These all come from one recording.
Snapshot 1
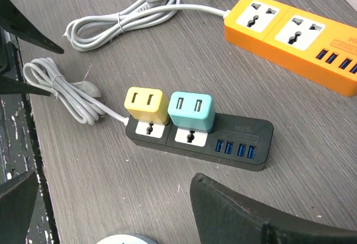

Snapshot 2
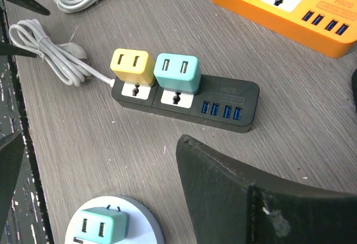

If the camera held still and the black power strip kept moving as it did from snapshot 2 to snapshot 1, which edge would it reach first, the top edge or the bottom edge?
the bottom edge
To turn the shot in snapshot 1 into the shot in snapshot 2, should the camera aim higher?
no
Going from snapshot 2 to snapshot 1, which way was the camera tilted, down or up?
up
